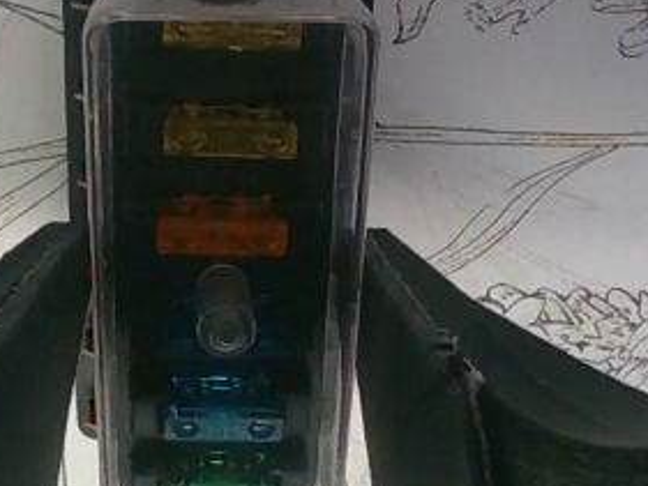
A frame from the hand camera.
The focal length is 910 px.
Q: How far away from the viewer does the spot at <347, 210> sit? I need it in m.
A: 0.137 m
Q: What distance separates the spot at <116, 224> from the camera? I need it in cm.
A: 13.3 cm
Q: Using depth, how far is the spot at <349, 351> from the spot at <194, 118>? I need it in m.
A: 0.046 m
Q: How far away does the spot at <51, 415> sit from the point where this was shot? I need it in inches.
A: 4.8 in
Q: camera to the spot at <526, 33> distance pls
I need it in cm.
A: 16.7 cm
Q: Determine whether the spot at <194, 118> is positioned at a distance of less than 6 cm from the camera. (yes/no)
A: no
